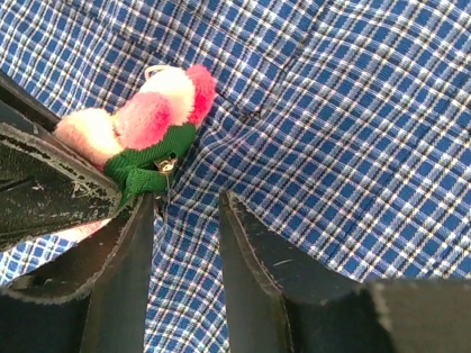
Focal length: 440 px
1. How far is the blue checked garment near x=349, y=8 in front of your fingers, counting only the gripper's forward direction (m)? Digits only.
0.031
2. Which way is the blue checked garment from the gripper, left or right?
right
